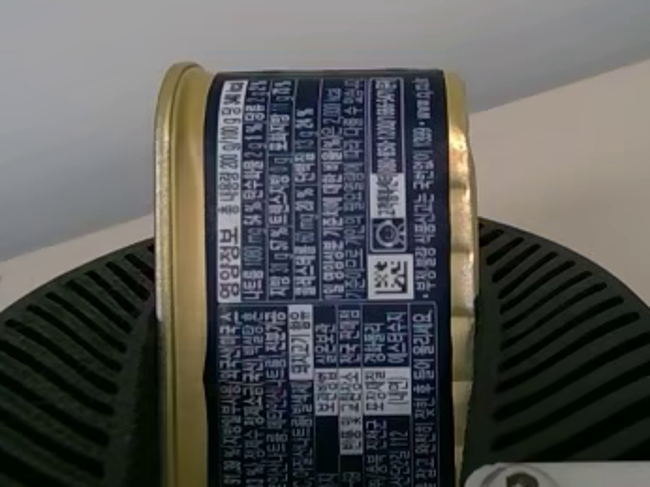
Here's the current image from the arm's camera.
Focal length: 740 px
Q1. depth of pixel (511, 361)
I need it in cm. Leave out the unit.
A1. 9.2

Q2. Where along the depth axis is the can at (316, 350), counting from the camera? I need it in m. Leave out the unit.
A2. 0.103

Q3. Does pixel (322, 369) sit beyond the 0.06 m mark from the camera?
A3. yes

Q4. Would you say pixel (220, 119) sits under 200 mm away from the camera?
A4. yes

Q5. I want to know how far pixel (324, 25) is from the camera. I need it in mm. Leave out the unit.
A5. 371

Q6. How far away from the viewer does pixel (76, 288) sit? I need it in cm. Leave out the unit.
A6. 11.2

